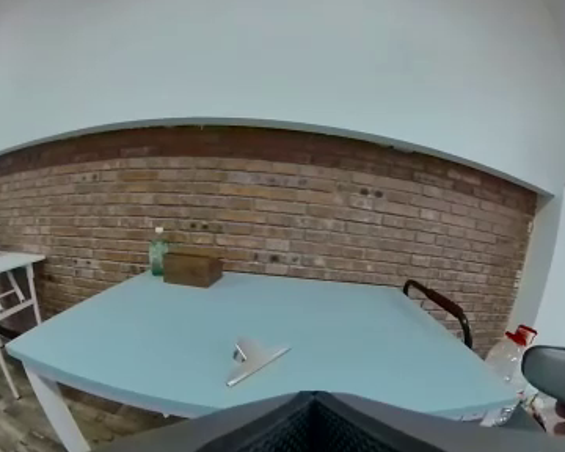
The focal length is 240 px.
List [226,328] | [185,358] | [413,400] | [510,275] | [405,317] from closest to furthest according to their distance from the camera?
[413,400]
[185,358]
[226,328]
[405,317]
[510,275]

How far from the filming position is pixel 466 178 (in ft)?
3.294

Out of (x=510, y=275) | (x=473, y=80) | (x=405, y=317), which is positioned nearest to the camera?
(x=405, y=317)

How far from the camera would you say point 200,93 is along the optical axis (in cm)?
92.3

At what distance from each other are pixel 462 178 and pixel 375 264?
633mm

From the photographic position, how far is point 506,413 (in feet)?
1.960

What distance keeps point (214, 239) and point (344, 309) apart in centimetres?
66.5

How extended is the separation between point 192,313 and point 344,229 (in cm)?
72.4

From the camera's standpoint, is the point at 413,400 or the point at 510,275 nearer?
the point at 413,400

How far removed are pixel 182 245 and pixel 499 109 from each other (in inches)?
65.00

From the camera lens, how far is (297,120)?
91.1cm

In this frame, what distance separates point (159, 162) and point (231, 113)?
425 mm

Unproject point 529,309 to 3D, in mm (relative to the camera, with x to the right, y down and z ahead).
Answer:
(1432, 416, 884)

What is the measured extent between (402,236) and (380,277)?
0.224 metres

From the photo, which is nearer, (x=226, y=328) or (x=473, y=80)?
(x=226, y=328)

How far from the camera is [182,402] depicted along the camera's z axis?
303mm

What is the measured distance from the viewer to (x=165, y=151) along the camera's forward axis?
107.5cm

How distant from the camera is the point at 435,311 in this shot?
1042 millimetres

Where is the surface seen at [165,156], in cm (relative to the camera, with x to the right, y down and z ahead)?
(-54.1, -33.6, 107.6)

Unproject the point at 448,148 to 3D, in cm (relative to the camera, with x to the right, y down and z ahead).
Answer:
(69.2, -36.5, 88.0)

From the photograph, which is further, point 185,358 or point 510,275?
point 510,275

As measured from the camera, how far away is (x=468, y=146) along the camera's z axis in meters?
0.871

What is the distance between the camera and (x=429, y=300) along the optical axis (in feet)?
3.424
